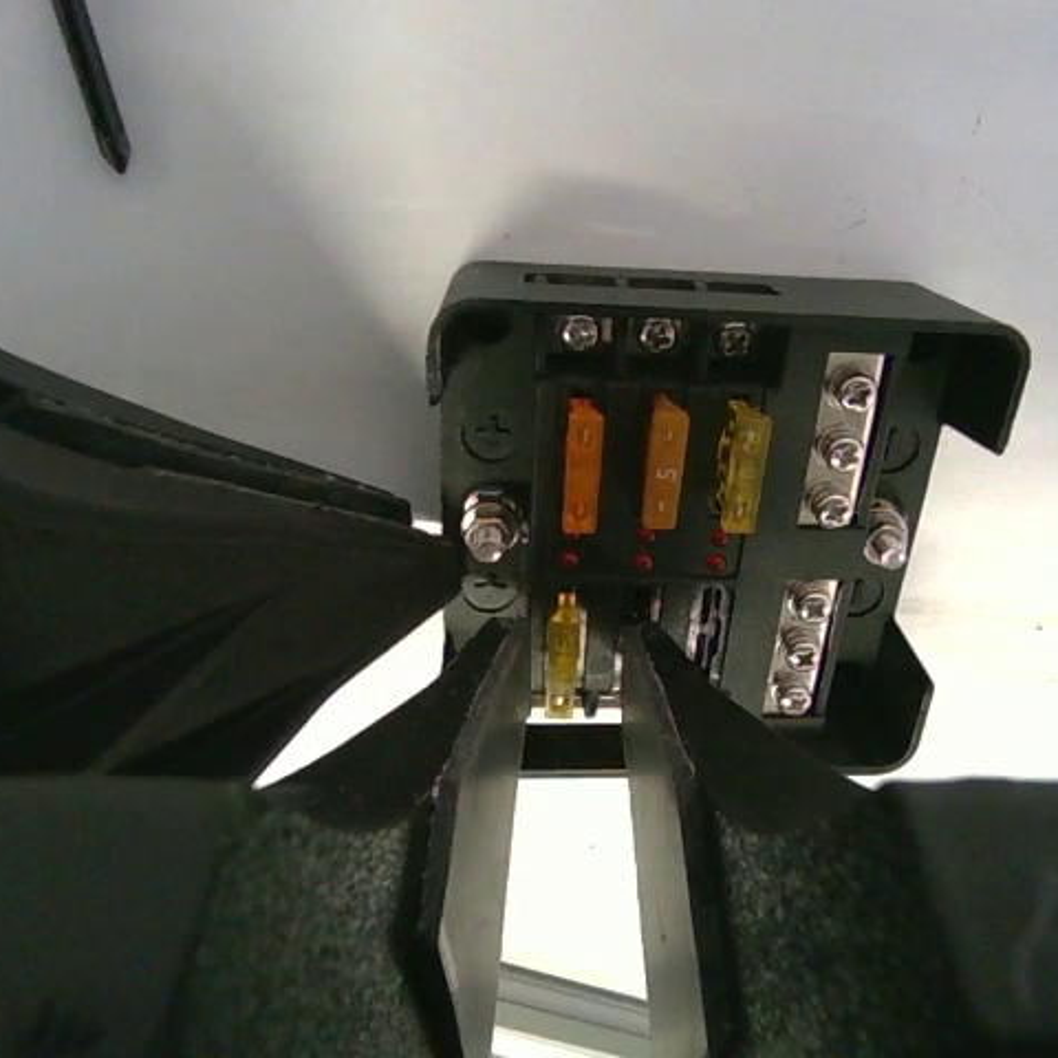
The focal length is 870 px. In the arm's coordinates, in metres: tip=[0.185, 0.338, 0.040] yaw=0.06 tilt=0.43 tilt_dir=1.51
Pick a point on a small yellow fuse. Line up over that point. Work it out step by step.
Small yellow fuse: pixel (563, 629)
Where the gripper would land: (557, 639)
Gap right in the picture: about 0.001 m
Gap up in the picture: about 0.004 m
Picture right, in the arm's axes = (cos(yaw), sin(yaw)) = (cos(0.06), sin(0.06)) = (0.998, 0.060)
Picture up, in the arm's axes = (-sin(yaw), cos(yaw)) = (-0.060, 0.998)
Move = gap right * picture right + gap up * picture up = 0.001 * (0.998, 0.060) + 0.004 * (-0.060, 0.998) = (0.001, 0.004) m
Target = tip + move = (0.185, 0.338) + (0.001, 0.004) = (0.186, 0.342) m
Length of the move = sqrt(0.001^2 + 0.004^2) = 0.004 m
Lined up before the move (within 0.02 m)? 0.004 < 0.02, so yes
